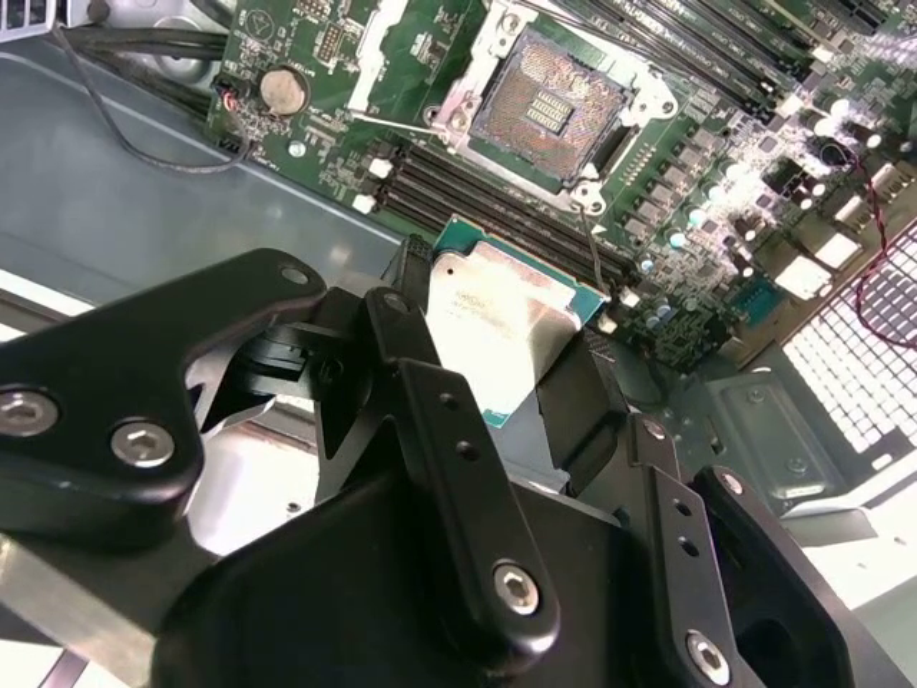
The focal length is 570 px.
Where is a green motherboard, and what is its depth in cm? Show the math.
Position in the image: (702, 135)
Endpoints: (303, 185), (904, 185)
Span in the image = 904 − 303 = 601 px
Real span ≈ 29.1 cm
Distance = focal length × real span / span in the image = 570 × 29.1 / 601 = 27.6 cm
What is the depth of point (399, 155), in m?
0.27
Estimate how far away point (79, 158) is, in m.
0.22
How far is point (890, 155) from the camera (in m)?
0.27
